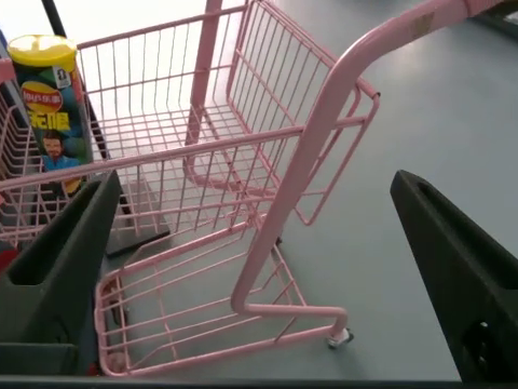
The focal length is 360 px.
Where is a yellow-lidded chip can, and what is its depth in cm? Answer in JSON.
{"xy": [41, 53], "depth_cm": 37.5}
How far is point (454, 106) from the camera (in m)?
1.74
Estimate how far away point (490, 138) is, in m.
1.58
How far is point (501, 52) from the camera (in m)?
2.08
